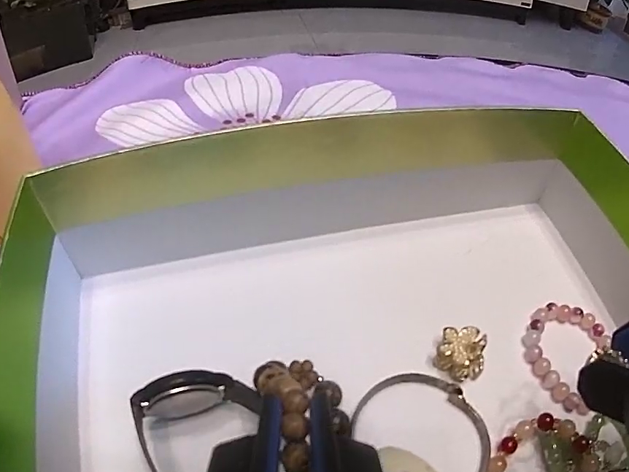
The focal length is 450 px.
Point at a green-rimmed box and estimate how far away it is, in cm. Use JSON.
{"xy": [330, 241], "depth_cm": 22.7}
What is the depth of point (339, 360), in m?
0.190
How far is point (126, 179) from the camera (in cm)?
17.2
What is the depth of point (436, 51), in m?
1.335
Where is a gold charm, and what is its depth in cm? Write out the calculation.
Location: (460, 349)
Edge pixels: (456, 381), (463, 327)
Size in the image = √((463 - 456)² + (381 - 327)²) = 54 px
True size ≈ 2.3 cm
Depth = focal length · true size / size in the image = 450 · 2.3 / 54 = 19.2 cm
